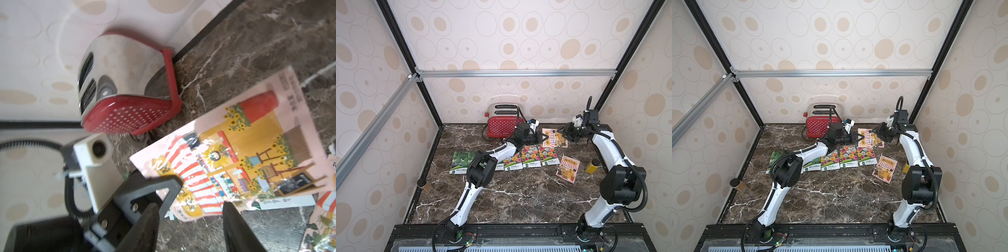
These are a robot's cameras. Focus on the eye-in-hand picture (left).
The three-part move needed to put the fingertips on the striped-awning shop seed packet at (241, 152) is 46 millimetres to the right, 11 millimetres up and 46 millimetres forward.
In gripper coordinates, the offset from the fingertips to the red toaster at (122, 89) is 139 millimetres to the left, 22 millimetres up and 232 millimetres forward.
